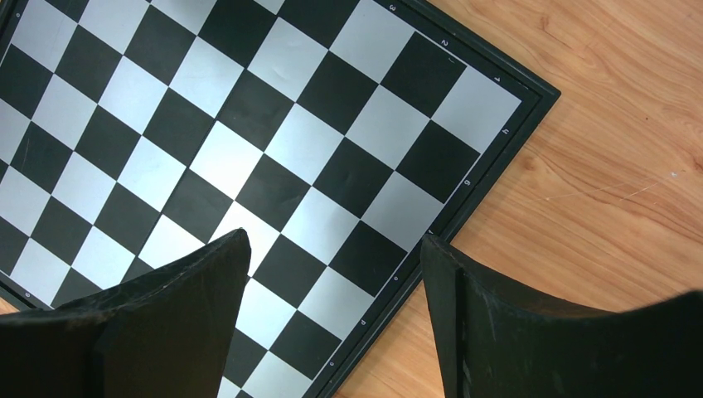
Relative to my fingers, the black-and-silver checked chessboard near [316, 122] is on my left.
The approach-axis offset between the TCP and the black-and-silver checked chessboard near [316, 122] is 3.4 in.
